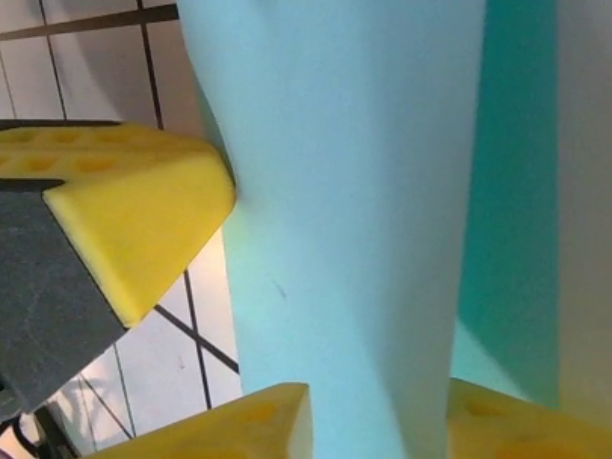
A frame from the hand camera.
Comparing the point at (227, 219) with the point at (372, 112), the nearer to the camera is the point at (372, 112).
Between the point at (425, 317) and the point at (207, 429), the one more in the foreground is the point at (207, 429).
Measured from the camera, the point at (511, 345) is 89 millimeters away.
The estimated depth of the point at (118, 314) from the camera is 130 millimeters.
The vector from the point at (227, 219) to the point at (372, 112) has a length of 69 millimeters.
By my estimate, the point at (460, 58) is 79 millimeters from the camera.
